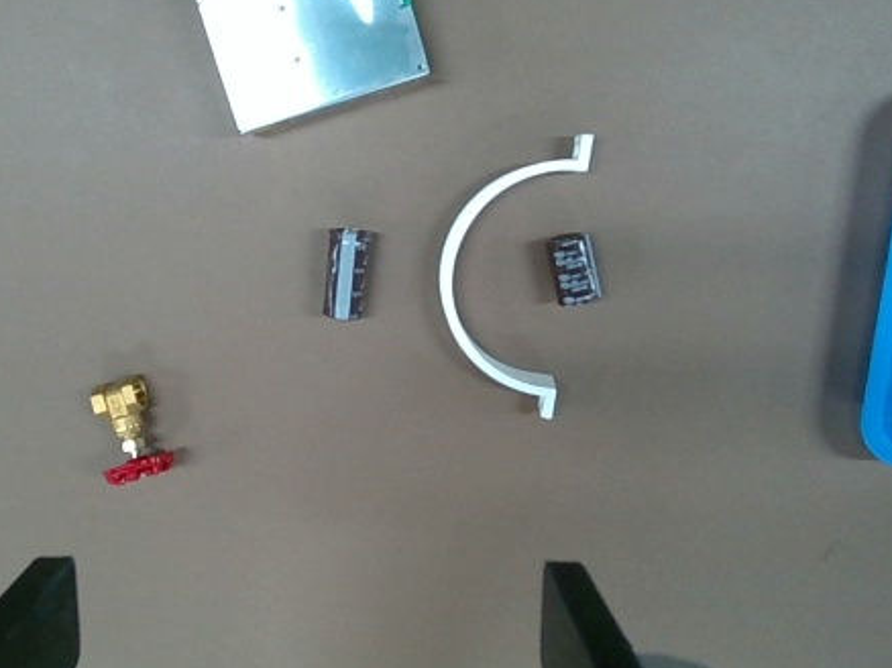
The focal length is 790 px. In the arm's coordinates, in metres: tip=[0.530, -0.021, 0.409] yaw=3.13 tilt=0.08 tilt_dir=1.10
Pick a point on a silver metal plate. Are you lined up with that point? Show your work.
Silver metal plate: at (314, 31)
Spot straight below the gripper: (363, 306)
Gap right in the image ≈ -0.026 m
Gap up in the image ≈ 0.183 m
Image right, in the arm's axes = (cos(yaw), sin(yaw)) = (cos(3.13), sin(3.13)) = (-1.000, 0.012)
Image up, in the arm's axes = (-sin(yaw), cos(yaw)) = (-0.012, -1.000)
Move = gap right × image right + gap up × image up = -0.026 × (-1.000, 0.012) + 0.183 × (-0.012, -1.000) = (0.024, -0.183) m
Goal = tip + move = (0.530, -0.021) + (0.024, -0.183) = (0.554, -0.204) m
Length of the move = √(0.024² + (-0.183)²) = 0.185 m
Lined up (within 0.02 m)? 0.185 ≥ 0.02, so no
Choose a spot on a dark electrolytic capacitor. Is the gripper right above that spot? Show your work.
Dark electrolytic capacitor: at (349, 245)
Spot straight below the gripper: (363, 306)
Gap right in the image ≈ -0.009 m
Gap up in the image ≈ 0.044 m
Image right, in the arm's axes = (cos(yaw), sin(yaw)) = (cos(3.13), sin(3.13)) = (-1.000, 0.012)
Image up, in the arm's axes = (-sin(yaw), cos(yaw)) = (-0.012, -1.000)
Move = gap right × image right + gap up × image up = -0.009 × (-1.000, 0.012) + 0.044 × (-0.012, -1.000) = (0.008, -0.044) m
Goal = tip + move = (0.530, -0.021) + (0.008, -0.044) = (0.538, -0.065) m
Length of the move = √(0.008² + (-0.044)²) = 0.045 m
Lined up (within 0.02 m)? 0.045 ≥ 0.02, so no
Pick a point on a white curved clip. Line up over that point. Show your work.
White curved clip: at (522, 379)
Spot straight below the gripper: (363, 306)
Gap right in the image ≈ 0.112 m
Gap up in the image ≈ -0.055 m
Image right, in the arm's axes = (cos(yaw), sin(yaw)) = (cos(3.13), sin(3.13)) = (-1.000, 0.012)
Image up, in the arm's axes = (-sin(yaw), cos(yaw)) = (-0.012, -1.000)
Move = gap right × image right + gap up × image up = 0.112 × (-1.000, 0.012) + (-0.055) × (-0.012, -1.000) = (-0.111, 0.056) m
Goal = tip + move = (0.530, -0.021) + (-0.111, 0.056) = (0.419, 0.035) m
Length of the move = √((-0.111)² + 0.056²) = 0.124 m
Already lined up (within 0.02 m)? 0.124 ≥ 0.02, so no
